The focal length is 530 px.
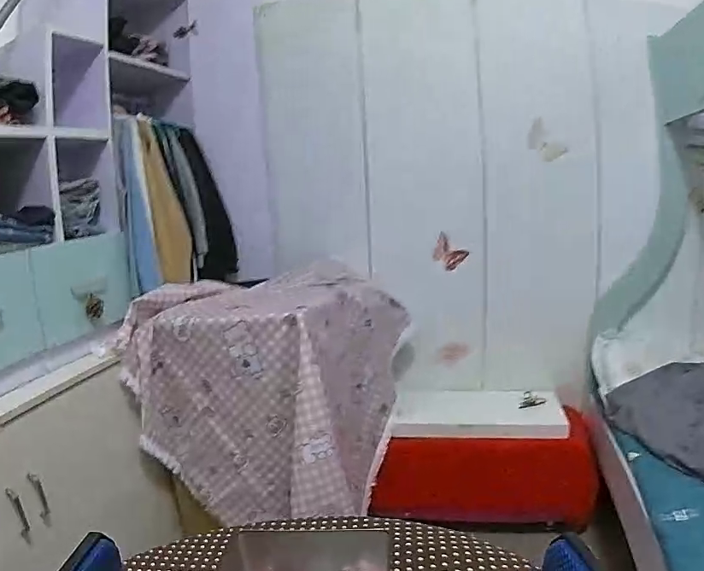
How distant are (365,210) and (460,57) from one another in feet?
2.076

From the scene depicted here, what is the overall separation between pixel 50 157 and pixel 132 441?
28.94 inches

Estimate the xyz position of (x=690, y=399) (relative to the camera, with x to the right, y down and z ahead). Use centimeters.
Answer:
(94.9, 26.9, 123.2)

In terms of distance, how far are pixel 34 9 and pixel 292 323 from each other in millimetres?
1346

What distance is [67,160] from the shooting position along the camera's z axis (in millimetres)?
1297

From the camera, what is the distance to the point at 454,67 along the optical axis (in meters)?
1.664

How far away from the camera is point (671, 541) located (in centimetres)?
81.6

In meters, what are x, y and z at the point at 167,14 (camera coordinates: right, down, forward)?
(-0.663, -1.058, 1.723)

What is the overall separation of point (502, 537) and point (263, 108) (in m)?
1.658

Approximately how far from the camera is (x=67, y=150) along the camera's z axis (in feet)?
4.161

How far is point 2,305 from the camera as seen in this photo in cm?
93.3

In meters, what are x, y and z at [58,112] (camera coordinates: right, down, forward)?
(-0.832, -0.548, 1.320)

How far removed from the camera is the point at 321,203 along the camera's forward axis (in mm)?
1828

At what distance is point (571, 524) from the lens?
145.8 cm

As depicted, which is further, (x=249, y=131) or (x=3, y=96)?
(x=249, y=131)

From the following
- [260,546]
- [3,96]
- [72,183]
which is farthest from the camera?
[72,183]

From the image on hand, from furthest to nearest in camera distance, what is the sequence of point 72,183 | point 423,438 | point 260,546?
point 423,438 > point 72,183 > point 260,546

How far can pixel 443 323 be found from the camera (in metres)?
1.807

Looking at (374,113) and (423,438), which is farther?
(374,113)

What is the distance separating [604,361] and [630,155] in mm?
700

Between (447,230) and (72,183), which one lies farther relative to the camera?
(447,230)

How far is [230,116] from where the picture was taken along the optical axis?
1.762 meters

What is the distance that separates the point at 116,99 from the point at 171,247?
60.7 centimetres
